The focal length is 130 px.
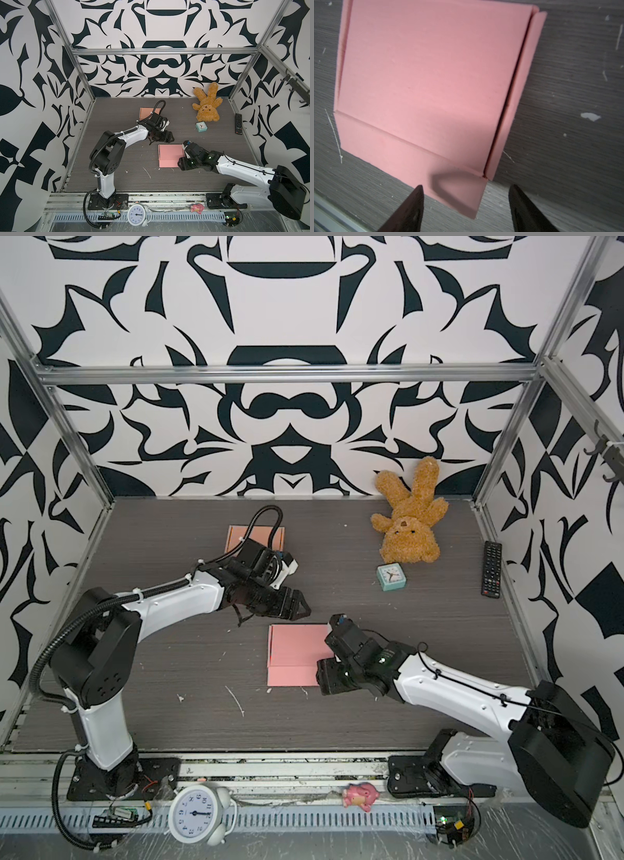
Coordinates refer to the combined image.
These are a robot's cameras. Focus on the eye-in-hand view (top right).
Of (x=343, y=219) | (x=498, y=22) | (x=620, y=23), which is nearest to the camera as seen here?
(x=498, y=22)

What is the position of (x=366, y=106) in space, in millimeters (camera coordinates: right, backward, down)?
(-84, -106, -8)

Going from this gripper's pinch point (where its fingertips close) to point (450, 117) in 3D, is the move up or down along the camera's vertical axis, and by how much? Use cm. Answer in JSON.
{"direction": "up", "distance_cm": 5.0}

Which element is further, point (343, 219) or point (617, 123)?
point (343, 219)

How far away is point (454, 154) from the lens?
0.086 m

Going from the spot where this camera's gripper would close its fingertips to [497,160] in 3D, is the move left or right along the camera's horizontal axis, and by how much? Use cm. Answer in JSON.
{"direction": "right", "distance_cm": 2.0}

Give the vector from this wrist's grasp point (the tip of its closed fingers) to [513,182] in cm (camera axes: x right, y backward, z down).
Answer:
(4.4, -2.9, 0.7)

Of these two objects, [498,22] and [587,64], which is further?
[587,64]

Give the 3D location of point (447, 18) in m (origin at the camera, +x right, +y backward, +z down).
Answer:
(-0.014, -0.084, -0.059)

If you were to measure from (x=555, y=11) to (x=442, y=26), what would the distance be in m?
0.093

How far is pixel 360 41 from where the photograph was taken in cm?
10.3

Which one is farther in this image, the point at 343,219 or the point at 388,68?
the point at 343,219

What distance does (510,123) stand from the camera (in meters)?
0.080

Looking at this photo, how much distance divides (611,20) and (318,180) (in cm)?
39.3

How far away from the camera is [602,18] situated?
0.326ft

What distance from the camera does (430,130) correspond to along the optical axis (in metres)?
0.090

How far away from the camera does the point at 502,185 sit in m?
0.126

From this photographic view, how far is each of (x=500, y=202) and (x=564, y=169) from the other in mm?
65

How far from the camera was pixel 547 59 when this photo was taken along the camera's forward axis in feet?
0.361

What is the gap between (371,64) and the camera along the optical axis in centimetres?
10.2

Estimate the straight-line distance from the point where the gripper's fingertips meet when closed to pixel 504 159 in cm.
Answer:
4.8

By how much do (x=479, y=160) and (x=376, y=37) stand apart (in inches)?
4.50

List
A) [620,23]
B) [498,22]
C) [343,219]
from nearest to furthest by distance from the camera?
[498,22], [620,23], [343,219]

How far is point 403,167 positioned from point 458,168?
4.7cm

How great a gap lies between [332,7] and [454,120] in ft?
0.768

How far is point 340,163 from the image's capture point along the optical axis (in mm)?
185

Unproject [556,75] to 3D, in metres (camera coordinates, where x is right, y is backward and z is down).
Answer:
(0.073, -0.109, -0.031)
